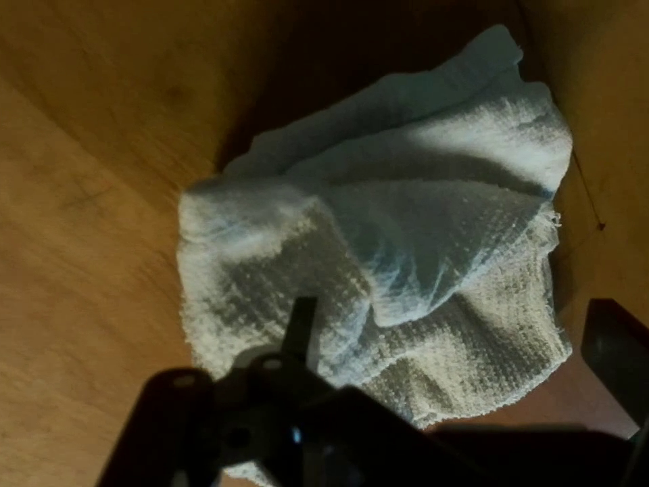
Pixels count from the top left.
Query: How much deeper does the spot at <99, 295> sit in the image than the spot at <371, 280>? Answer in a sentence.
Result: The gap is 0.044 m.
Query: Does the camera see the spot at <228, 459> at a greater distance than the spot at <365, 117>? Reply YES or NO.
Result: NO
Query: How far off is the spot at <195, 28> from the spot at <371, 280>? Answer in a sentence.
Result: I'd say 0.094 m.
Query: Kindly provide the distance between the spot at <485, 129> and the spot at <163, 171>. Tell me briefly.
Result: Looks like 0.110 m.
